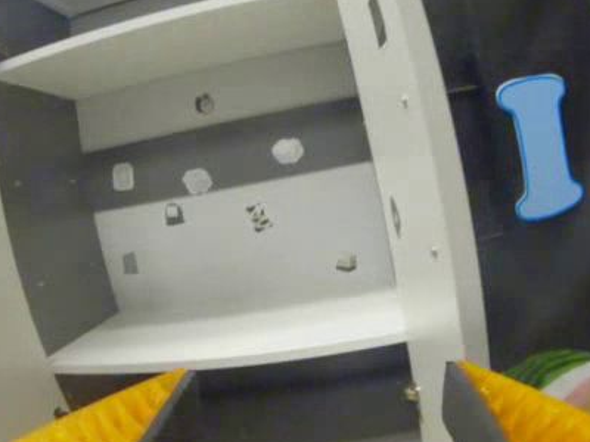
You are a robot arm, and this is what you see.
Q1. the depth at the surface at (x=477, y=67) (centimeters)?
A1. 81 centimeters

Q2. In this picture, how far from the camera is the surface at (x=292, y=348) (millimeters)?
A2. 557 millimeters

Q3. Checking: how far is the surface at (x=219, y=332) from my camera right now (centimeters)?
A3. 66 centimeters

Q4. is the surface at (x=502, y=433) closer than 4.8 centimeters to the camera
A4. no

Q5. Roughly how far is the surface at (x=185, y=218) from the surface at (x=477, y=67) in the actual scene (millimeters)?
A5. 625 millimeters

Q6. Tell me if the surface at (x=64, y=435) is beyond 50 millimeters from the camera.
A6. yes

